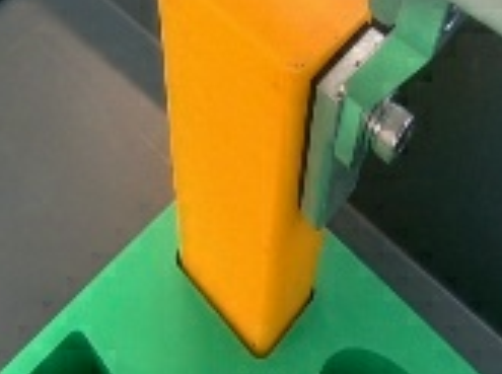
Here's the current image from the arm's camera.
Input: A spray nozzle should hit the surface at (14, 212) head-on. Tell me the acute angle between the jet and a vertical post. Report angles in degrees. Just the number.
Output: 0
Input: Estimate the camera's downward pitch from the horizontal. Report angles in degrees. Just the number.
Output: 49
